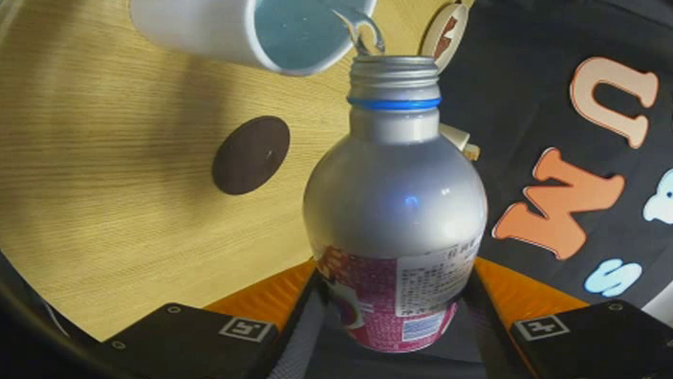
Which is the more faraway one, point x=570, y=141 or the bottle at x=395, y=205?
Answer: point x=570, y=141
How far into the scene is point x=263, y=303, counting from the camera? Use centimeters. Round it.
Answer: 11 centimetres
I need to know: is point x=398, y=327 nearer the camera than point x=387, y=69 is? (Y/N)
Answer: N
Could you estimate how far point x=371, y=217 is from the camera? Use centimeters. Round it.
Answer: 9 centimetres
